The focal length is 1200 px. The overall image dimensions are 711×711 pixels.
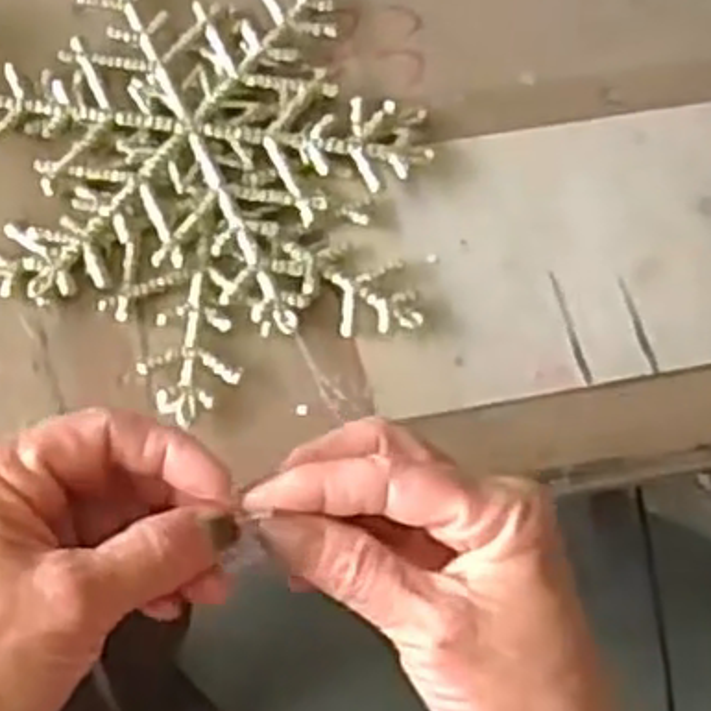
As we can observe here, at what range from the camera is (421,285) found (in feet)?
1.528

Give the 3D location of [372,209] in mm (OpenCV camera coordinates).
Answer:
(5, -58, 481)

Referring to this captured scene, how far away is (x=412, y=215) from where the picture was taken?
0.489 m

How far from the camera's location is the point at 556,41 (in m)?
0.538

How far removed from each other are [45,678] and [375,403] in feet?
0.582

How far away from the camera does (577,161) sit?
51.3cm

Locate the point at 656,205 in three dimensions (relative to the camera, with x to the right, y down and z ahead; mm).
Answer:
(119, -61, 509)

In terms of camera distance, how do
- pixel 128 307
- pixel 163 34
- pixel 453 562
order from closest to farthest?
pixel 453 562
pixel 128 307
pixel 163 34

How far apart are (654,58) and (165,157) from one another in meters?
0.219

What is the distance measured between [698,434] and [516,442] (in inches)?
2.65

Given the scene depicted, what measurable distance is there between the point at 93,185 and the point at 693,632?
973 mm

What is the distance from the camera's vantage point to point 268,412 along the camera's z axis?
44.2cm

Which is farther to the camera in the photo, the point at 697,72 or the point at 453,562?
the point at 697,72

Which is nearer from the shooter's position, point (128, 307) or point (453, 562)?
point (453, 562)

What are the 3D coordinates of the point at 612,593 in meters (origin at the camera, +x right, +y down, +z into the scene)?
(0.229, 0.217, 1.160)

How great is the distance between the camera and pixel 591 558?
1164 mm

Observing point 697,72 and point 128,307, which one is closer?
point 128,307

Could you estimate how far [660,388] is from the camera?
0.472m

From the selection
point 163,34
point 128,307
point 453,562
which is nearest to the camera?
point 453,562

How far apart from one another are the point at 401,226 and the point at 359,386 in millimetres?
73

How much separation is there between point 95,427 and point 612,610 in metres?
0.902

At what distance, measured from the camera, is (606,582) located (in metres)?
1.162

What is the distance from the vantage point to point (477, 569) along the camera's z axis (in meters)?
0.354
